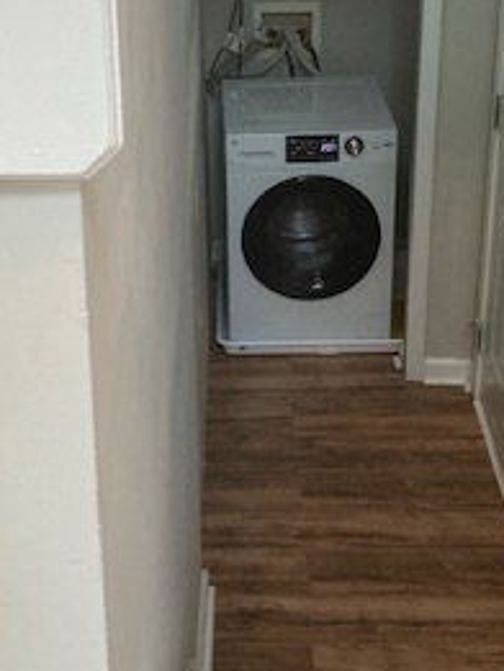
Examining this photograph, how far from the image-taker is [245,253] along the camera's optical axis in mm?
4861

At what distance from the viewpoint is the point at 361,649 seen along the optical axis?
361 centimetres

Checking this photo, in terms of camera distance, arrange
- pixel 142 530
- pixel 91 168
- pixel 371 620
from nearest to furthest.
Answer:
pixel 91 168 < pixel 142 530 < pixel 371 620

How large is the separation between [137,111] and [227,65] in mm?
3882

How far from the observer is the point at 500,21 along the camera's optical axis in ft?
13.6

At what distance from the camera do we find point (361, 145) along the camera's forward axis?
4.66m

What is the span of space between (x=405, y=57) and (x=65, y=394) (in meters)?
4.45

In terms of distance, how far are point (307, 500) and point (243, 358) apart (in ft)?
2.97

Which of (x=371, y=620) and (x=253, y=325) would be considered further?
(x=253, y=325)

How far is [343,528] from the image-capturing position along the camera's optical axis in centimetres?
407

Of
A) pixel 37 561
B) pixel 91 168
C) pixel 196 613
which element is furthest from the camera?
pixel 196 613

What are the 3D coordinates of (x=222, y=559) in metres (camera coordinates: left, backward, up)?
(0.09, -3.94, -0.64)

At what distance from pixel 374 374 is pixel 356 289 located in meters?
0.31

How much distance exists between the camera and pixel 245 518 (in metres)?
4.11

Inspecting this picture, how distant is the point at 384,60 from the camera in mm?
5281

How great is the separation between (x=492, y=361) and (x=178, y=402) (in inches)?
93.0

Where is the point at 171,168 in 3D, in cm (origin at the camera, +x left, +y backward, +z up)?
(12, -201, 25)

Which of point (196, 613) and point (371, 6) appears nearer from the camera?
point (196, 613)

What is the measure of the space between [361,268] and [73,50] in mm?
4014

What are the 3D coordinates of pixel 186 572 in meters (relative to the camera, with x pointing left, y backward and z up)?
(0.13, -2.61, -0.45)

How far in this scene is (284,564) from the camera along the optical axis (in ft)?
12.9

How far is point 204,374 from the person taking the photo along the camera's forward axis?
433 centimetres
